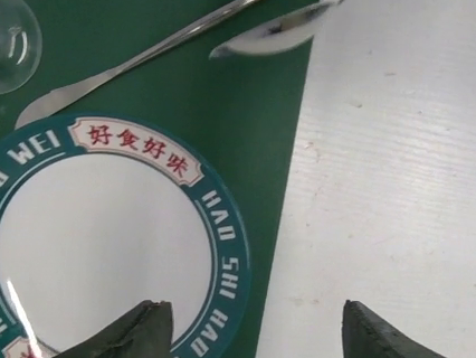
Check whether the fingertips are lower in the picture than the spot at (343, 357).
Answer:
No.
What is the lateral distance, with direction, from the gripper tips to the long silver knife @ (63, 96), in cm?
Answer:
13 cm left or so.
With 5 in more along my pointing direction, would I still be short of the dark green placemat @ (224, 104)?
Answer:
Yes
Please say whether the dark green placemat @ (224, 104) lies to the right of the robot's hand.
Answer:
No
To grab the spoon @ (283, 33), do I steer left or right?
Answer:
For the spoon @ (283, 33), it's right.
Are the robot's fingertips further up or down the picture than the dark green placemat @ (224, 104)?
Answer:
In the picture, the robot's fingertips appear further down.
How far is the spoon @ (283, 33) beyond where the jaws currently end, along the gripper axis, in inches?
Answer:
10 in in the pointing direction.
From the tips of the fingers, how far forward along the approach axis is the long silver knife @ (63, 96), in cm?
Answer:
The long silver knife @ (63, 96) is 21 cm ahead.
